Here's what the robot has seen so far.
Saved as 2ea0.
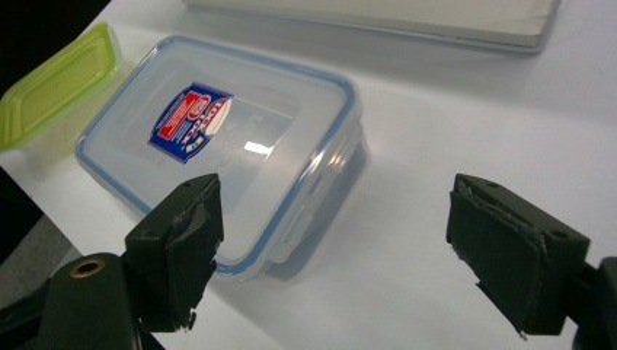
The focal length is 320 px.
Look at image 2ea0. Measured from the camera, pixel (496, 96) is 8.3 inches away.
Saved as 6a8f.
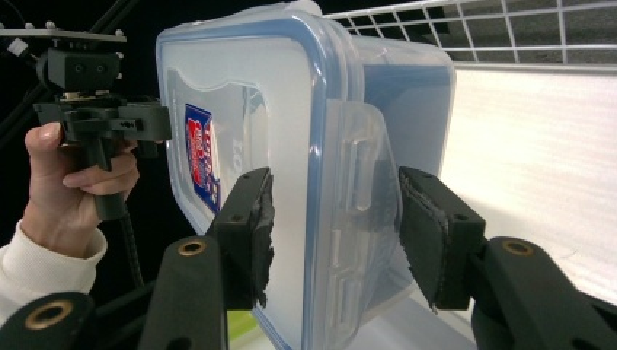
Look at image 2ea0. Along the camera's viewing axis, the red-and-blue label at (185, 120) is 7.8 inches out.
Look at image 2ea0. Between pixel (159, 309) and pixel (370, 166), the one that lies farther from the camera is pixel (370, 166).
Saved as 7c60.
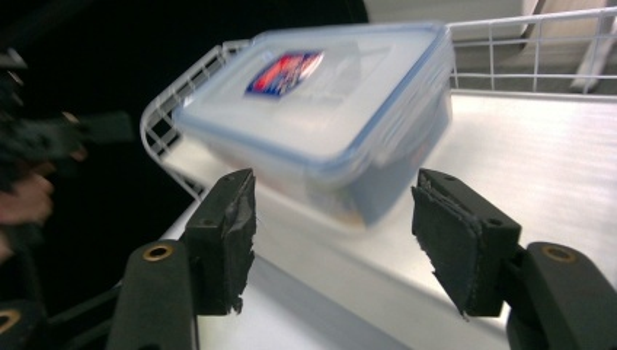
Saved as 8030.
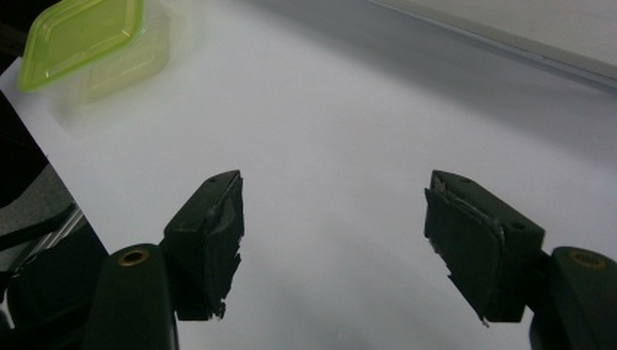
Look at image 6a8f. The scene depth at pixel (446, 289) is 3.0 inches.
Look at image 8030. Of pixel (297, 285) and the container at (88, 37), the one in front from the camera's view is pixel (297, 285).
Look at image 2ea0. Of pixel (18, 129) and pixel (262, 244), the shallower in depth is pixel (262, 244).
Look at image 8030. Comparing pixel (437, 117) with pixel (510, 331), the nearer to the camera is pixel (510, 331).
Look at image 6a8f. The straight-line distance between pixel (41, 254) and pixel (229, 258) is 13.8 inches.
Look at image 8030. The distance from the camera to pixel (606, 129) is 6.8 inches.
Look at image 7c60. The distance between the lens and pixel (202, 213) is 3.0 inches.
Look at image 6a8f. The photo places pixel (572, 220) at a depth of 11.9 inches.
